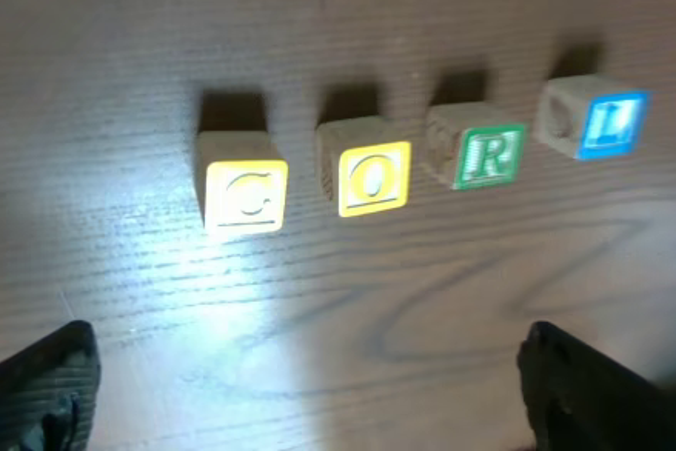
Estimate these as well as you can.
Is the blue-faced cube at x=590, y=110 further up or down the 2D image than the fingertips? up
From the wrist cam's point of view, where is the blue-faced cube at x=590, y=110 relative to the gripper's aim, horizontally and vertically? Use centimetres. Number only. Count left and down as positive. (-12.6, -0.1)
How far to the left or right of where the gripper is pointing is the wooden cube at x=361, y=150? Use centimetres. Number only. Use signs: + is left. -2.2
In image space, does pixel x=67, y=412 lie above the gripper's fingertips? no
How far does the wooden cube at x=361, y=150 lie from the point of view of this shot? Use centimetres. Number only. 19.1
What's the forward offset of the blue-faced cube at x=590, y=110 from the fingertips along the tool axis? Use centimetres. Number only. 13.9
